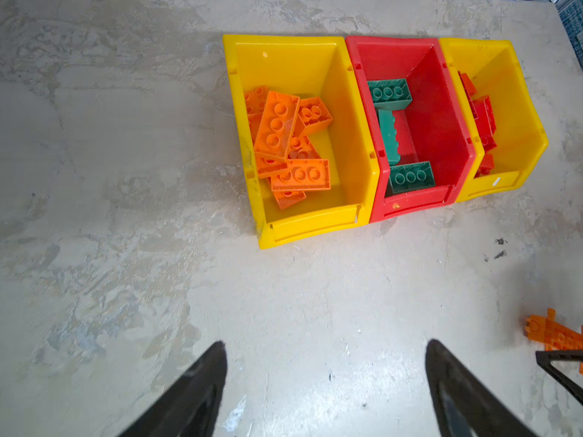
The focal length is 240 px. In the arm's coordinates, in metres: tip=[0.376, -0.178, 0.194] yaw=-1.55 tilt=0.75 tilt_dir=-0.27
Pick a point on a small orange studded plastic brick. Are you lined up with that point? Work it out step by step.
Small orange studded plastic brick: at (306, 176)
Spot straight below the gripper: (279, 304)
Offset right in the image ≈ 0.020 m
Offset up in the image ≈ 0.125 m
Image right, in the arm's axes = (cos(yaw), sin(yaw)) = (cos(-1.55), sin(-1.55)) = (0.021, -1.000)
Image up, in the arm's axes = (-sin(yaw), cos(yaw)) = (1.000, 0.021)
Move = offset right × image right + offset up × image up = 0.020 × (0.021, -1.000) + 0.125 × (1.000, 0.021) = (0.125, -0.017) m
Target = tip + move = (0.376, -0.178) + (0.125, -0.017) = (0.501, -0.195) m
Length of the move = √(0.125² + (-0.017)²) = 0.126 m
Lined up (within 0.02 m)? 0.126 ≥ 0.02, so no
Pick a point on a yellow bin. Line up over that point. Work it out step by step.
Yellow bin: at (301, 66)
Spot straight below the gripper: (279, 304)
Offset right in the image ≈ 0.008 m
Offset up in the image ≈ 0.229 m
Image right, in the arm's axes = (cos(yaw), sin(yaw)) = (cos(-1.55), sin(-1.55)) = (0.021, -1.000)
Image up, in the arm's axes = (-sin(yaw), cos(yaw)) = (1.000, 0.021)
Move = offset right × image right + offset up × image up = 0.008 × (0.021, -1.000) + 0.229 × (1.000, 0.021) = (0.229, -0.003) m
Target = tip + move = (0.376, -0.178) + (0.229, -0.003) = (0.605, -0.181) m
Length of the move = √(0.229² + (-0.003)²) = 0.229 m
Already lined up (within 0.02 m)? 0.229 ≥ 0.02, so no
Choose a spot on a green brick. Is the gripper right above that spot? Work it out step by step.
Green brick: at (410, 176)
Spot straight below the gripper: (279, 304)
Offset right in the image ≈ 0.155 m
Offset up in the image ≈ 0.141 m
Image right, in the arm's axes = (cos(yaw), sin(yaw)) = (cos(-1.55), sin(-1.55)) = (0.021, -1.000)
Image up, in the arm's axes = (-sin(yaw), cos(yaw)) = (1.000, 0.021)
Move = offset right × image right + offset up × image up = 0.155 × (0.021, -1.000) + 0.141 × (1.000, 0.021) = (0.144, -0.152) m
Target = tip + move = (0.376, -0.178) + (0.144, -0.152) = (0.520, -0.330) m
Length of the move = √(0.144² + (-0.152)²) = 0.209 m
Lined up (within 0.02 m)? 0.209 ≥ 0.02, so no
